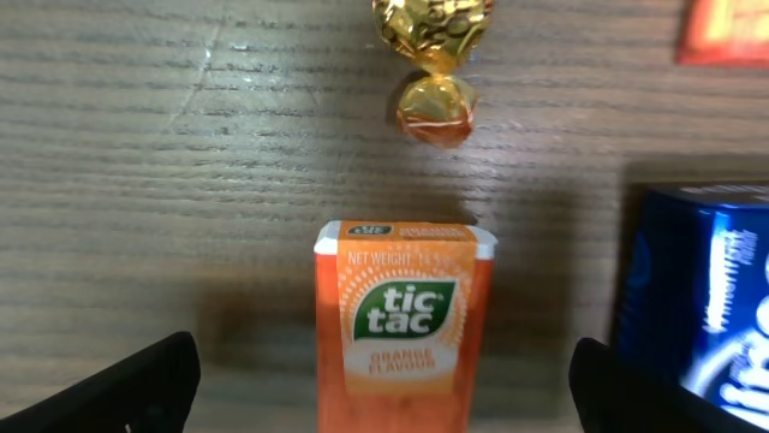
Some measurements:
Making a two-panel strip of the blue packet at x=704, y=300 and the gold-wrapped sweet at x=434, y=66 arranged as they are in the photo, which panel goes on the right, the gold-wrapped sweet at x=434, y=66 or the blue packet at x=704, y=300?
the blue packet
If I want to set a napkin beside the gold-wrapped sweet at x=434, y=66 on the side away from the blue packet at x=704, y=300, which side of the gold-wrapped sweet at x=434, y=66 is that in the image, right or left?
left
